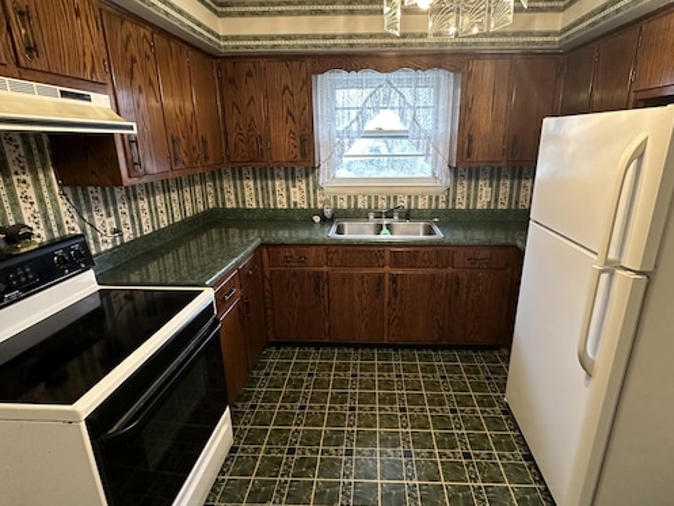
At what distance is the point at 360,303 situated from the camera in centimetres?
269

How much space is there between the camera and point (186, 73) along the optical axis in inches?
90.4

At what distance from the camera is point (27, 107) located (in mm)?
1163

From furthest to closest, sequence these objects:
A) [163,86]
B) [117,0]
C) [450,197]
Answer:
[450,197], [163,86], [117,0]

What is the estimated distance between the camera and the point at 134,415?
116 centimetres

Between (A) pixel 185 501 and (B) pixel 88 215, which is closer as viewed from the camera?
(A) pixel 185 501

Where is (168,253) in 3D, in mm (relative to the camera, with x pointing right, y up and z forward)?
(-1036, 6, 2301)

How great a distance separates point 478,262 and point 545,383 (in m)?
1.03

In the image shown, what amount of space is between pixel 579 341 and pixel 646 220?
483 mm

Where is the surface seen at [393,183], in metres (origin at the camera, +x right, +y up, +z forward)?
(0.51, 0.61, 3.04)

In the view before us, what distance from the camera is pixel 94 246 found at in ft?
6.49

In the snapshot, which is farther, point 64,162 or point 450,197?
point 450,197

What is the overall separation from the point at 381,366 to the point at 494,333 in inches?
35.0

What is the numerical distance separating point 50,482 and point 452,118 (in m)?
2.91

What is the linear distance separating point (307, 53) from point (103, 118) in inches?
62.3

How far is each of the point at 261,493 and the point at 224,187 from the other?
228 cm

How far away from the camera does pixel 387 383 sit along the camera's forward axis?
245 cm

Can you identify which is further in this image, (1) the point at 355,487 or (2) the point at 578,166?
(1) the point at 355,487

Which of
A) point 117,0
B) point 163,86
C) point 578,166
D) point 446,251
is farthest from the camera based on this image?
point 446,251

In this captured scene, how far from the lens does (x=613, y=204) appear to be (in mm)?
1087

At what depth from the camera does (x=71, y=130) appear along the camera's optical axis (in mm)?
1287

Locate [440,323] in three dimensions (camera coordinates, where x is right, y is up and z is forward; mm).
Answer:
(792, -529, 2673)

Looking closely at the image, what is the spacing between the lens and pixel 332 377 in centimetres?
253
